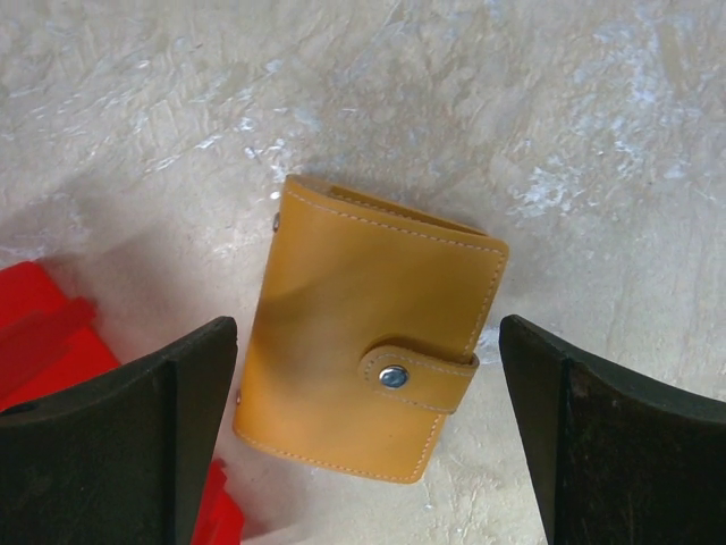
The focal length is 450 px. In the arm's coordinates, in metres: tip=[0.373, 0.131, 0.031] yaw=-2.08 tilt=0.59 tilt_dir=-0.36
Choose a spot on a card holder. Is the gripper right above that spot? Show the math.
Card holder: at (379, 288)
Where the gripper would land: (366, 325)
Gap right in the image ~ 0.005 m
Gap up in the image ~ 0.015 m
Image right, in the arm's axes = (cos(yaw), sin(yaw)) = (cos(-2.08), sin(-2.08)) = (-0.487, -0.873)
Image up, in the arm's axes = (-sin(yaw), cos(yaw)) = (0.873, -0.487)
Move = gap right * image right + gap up * image up = 0.005 * (-0.487, -0.873) + 0.015 * (0.873, -0.487) = (0.011, -0.012) m
Target = tip + move = (0.373, 0.131) + (0.011, -0.012) = (0.384, 0.119) m
Distance to move = sqrt(0.011**2 + (-0.012)**2) = 0.016 m
Lined up (within 0.02 m)? 0.016 < 0.02, so yes
